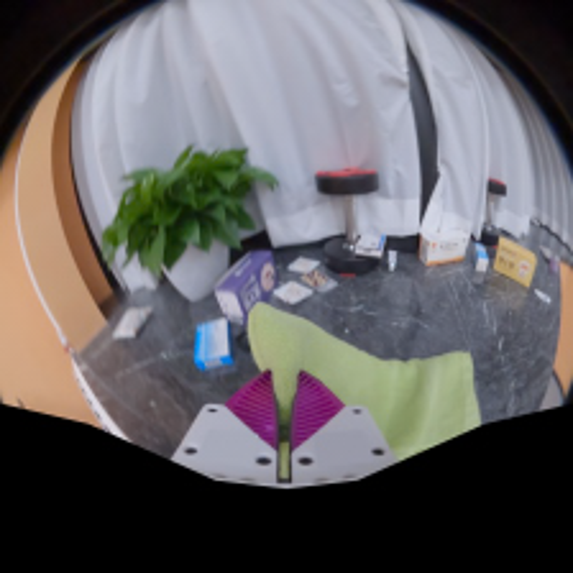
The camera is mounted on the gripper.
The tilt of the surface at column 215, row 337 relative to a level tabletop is 1°.
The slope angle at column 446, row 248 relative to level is 81°.
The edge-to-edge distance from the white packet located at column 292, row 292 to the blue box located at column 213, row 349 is 0.14 metres.
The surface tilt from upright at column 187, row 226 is 36°.
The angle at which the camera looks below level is 34°.
